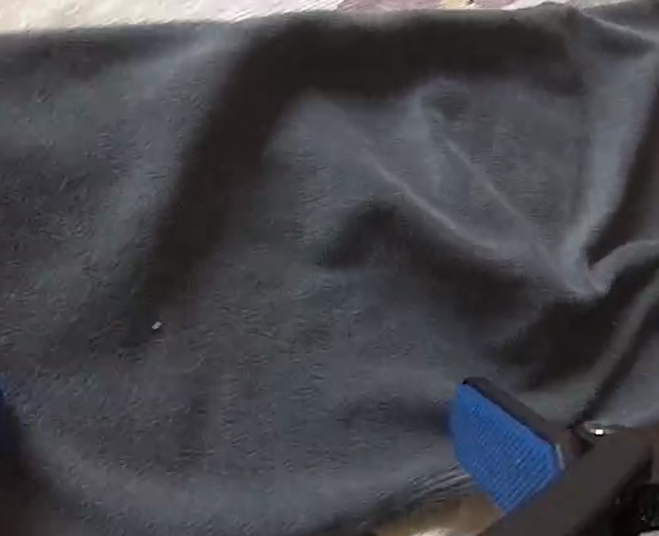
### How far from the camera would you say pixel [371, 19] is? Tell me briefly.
Pixel [371, 19] sits about 22.0 cm away.

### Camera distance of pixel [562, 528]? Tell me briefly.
7.7 cm or so.

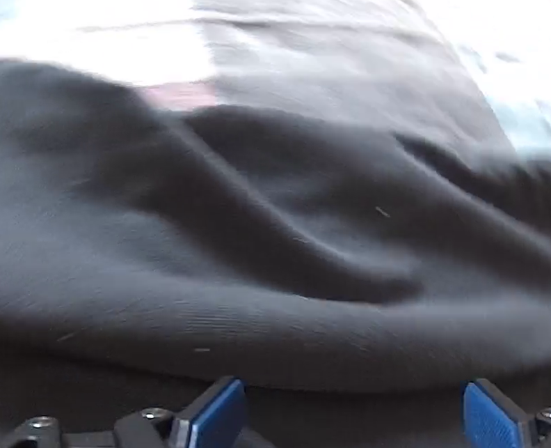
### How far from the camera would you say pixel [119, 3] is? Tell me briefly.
Pixel [119, 3] sits about 29.6 cm away.

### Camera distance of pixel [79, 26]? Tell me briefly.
27.3 cm or so.

